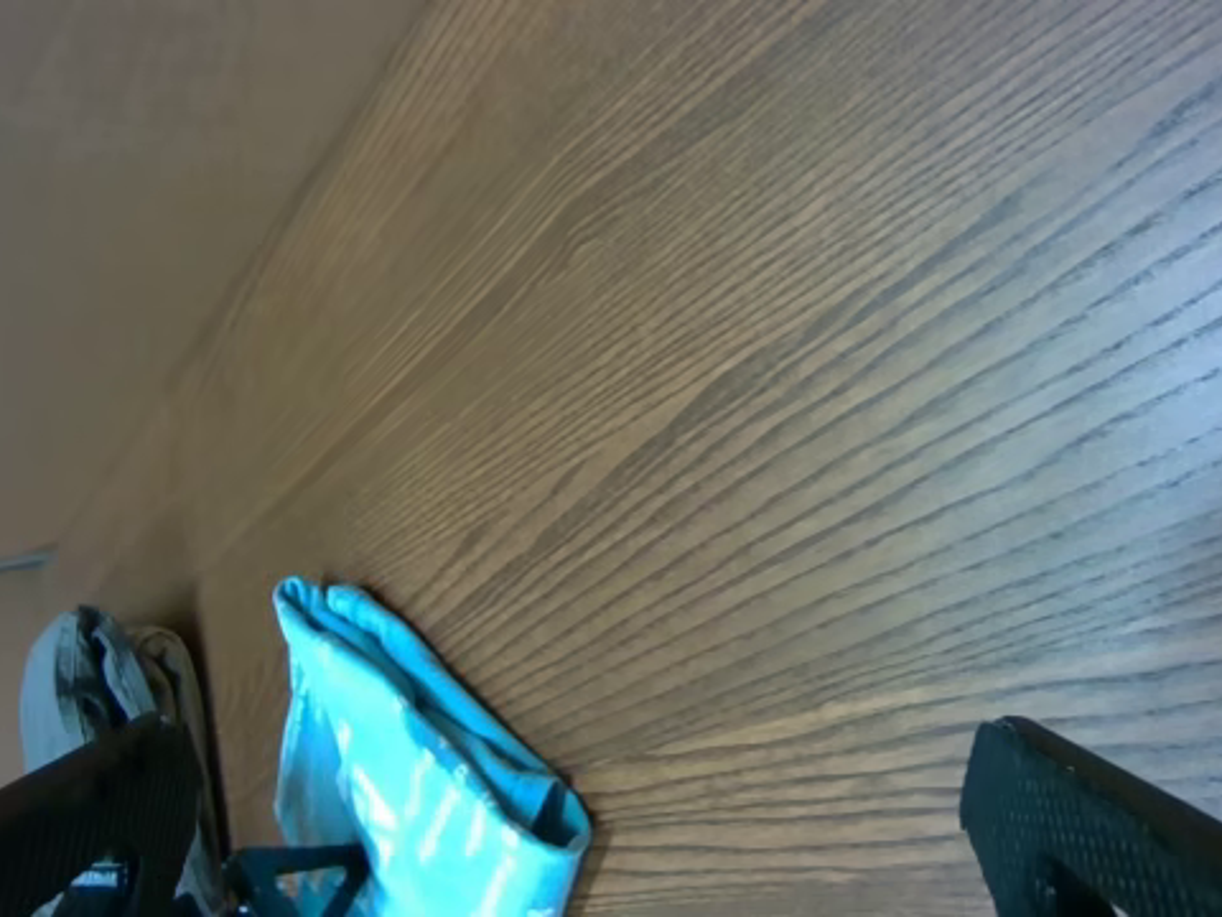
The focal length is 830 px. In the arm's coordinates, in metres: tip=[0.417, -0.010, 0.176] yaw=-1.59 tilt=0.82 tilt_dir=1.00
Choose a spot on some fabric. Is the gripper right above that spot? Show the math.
Fabric: at (411, 778)
Where the gripper would land: (1032, 566)
Offset right in the image ≈ -0.264 m
Offset up in the image ≈ -0.133 m
Image right, in the arm's axes = (cos(yaw), sin(yaw)) = (cos(-1.59), sin(-1.59)) = (-0.019, -1.000)
Image up, in the arm's axes = (-sin(yaw), cos(yaw)) = (1.000, -0.019)
Move = offset right × image right + offset up × image up = -0.264 × (-0.019, -1.000) + (-0.133) × (1.000, -0.019) = (-0.128, 0.267) m
Target = tip + move = (0.417, -0.010) + (-0.128, 0.267) = (0.289, 0.257) m
Length of the move = √((-0.128)² + 0.267²) = 0.296 m
Lined up (within 0.02 m)? 0.296 ≥ 0.02, so no
